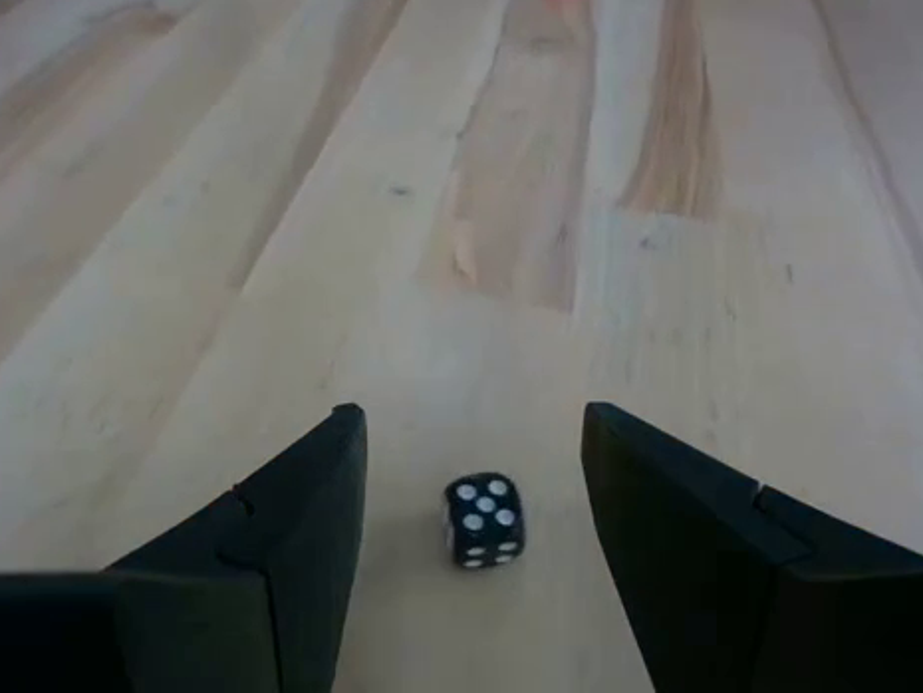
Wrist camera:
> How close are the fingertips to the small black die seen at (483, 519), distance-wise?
approximately 0.8 in
